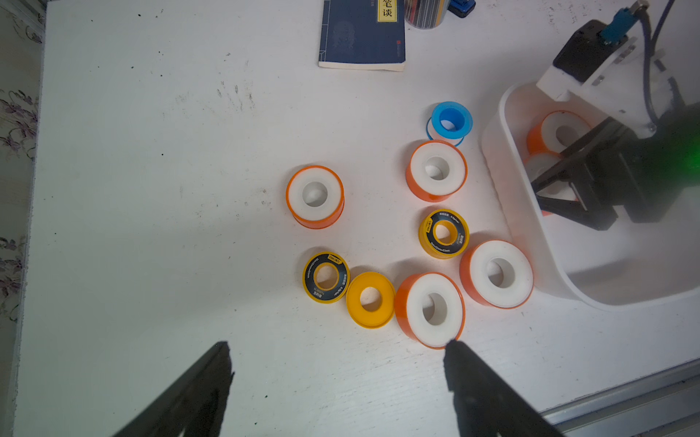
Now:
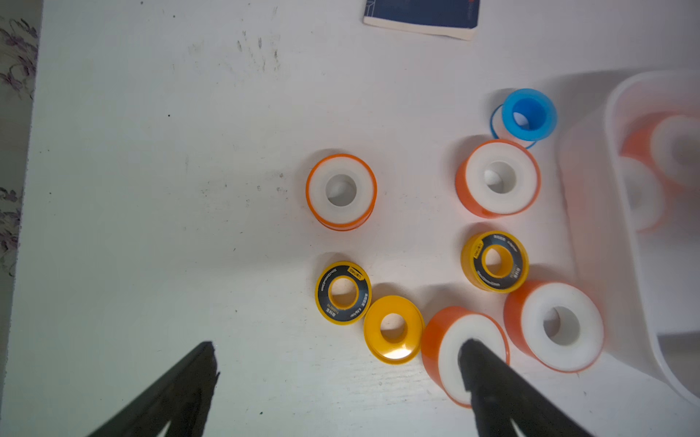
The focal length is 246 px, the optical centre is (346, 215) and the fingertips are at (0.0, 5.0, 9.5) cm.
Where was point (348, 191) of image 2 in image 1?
[321, 196]
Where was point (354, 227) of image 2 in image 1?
[329, 223]
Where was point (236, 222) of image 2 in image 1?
[228, 234]
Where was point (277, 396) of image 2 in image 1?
[279, 378]
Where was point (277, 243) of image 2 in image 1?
[266, 246]
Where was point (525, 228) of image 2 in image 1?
[462, 204]
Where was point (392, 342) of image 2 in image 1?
[371, 311]
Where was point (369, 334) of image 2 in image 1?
[352, 307]
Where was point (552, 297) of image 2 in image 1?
[490, 252]
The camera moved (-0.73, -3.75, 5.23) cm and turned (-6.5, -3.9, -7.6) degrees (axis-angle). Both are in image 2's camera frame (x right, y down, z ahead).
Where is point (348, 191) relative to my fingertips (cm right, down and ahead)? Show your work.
In image 1: (321, 196)
Lens distortion: small
Corrected for the turn = (321, 196) rotated by (6.5, 3.9, 7.6) degrees = (342, 166)
Parallax in y = 166 - 191 = -25 px
Pixels from centre = 166 - 215 = -49 px
Depth = (focal length × move down - pixels from centre × move ahead) / parallax = (246 × (-3.75) - (-49) × 5.23) / (-25) = (-922.5 - (-256.27)) / (-25) = -666.23 / (-25) = 26.6 cm
Right of the camera ≈ 0.2 cm
Down from the camera ≈ -2.4 cm
Offset = (right, down, depth) - fingertips = (0.2, -2.4, 26.6) - (0.0, 5.0, 9.5) = (0.2, -7.4, 17.1) cm
Is that point where the fingertips would close? no
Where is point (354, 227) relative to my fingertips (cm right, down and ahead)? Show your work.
In image 1: (329, 223)
Lens distortion: small
Corrected for the turn = (329, 223) rotated by (6.5, 3.9, 7.6) degrees = (347, 194)
Parallax in y = 194 - 227 = -33 px
Pixels from centre = 194 - 215 = -21 px
Depth = (focal length × move down - pixels from centre × move ahead) / parallax = (246 × (-3.75) - (-21) × 5.23) / (-33) = (-922.5 - (-109.83)) / (-33) = -812.67 / (-33) = 24.6 cm
Right of the camera = (x - centre x) × depth / focal length = (354 - 346) × 24.6 / 246 = 0.8 cm
Down from the camera = (y - centre y) × depth / focal length = (227 - 215) × 24.6 / 246 = 1.2 cm
Offset = (right, down, depth) - fingertips = (0.8, 1.2, 24.6) - (0.0, 5.0, 9.5) = (0.8, -3.8, 15.1) cm
Is that point where the fingertips would close? no
